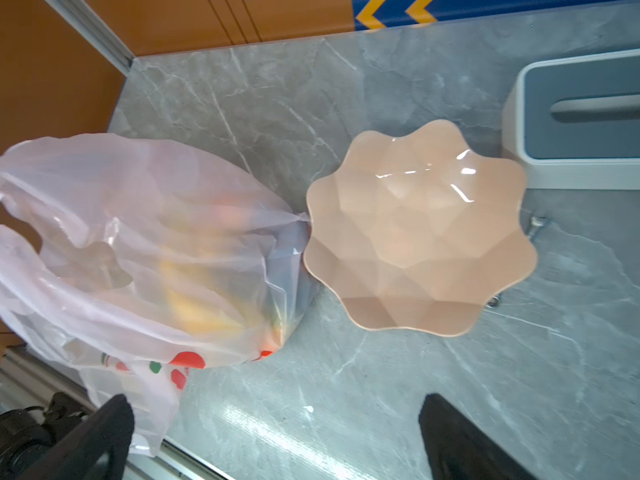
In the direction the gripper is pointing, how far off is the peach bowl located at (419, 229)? approximately 292 mm
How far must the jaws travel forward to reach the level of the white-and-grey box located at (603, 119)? approximately 259 mm
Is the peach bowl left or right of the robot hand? right
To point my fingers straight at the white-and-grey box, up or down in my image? up
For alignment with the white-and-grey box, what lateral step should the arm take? 346 mm to the right
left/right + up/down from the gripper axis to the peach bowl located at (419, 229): 194 mm to the right / 68 mm down
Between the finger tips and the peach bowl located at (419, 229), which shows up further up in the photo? the peach bowl located at (419, 229)
